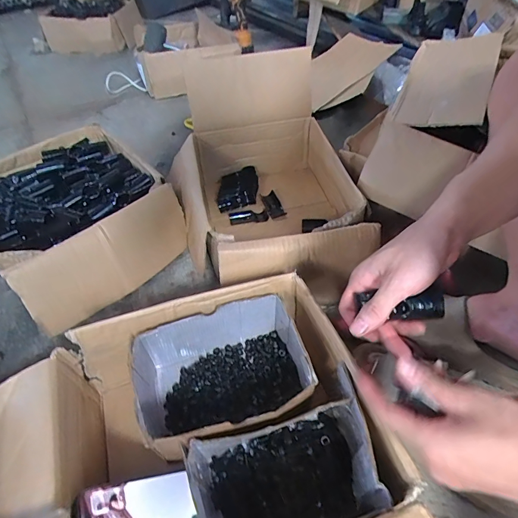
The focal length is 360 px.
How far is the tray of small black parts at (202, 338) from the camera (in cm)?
48.0
